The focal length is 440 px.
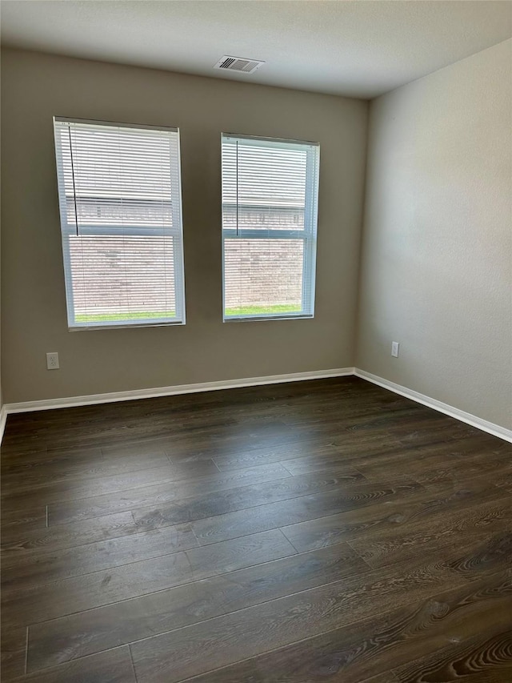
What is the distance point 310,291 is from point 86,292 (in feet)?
6.60

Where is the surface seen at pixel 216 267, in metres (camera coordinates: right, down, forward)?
(-0.34, -0.63, 3.74)

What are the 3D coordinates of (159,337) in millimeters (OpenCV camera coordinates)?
(-810, -34, 3678)

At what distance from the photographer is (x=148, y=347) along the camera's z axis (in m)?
3.66

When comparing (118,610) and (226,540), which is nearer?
(118,610)

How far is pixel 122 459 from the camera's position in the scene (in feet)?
8.69

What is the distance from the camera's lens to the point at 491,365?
9.98 feet

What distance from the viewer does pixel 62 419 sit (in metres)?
3.23

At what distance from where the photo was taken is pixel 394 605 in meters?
1.57

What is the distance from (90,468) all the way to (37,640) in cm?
118

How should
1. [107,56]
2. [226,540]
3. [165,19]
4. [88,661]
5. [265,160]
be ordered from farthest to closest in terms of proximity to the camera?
1. [265,160]
2. [107,56]
3. [165,19]
4. [226,540]
5. [88,661]

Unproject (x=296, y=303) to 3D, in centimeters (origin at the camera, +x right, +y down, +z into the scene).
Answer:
(39, -37, 418)

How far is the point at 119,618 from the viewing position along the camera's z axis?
1.50m

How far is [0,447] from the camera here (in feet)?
9.07

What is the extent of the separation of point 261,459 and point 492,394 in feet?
5.58

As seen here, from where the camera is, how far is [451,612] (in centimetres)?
154

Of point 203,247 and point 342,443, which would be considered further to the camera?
point 203,247

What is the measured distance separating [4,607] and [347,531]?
1375 mm

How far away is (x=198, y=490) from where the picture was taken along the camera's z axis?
231cm

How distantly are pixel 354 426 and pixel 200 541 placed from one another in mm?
1626

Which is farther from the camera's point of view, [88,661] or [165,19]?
[165,19]

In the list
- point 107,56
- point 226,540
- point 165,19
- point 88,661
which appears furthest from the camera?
point 107,56

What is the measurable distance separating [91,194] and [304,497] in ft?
8.64
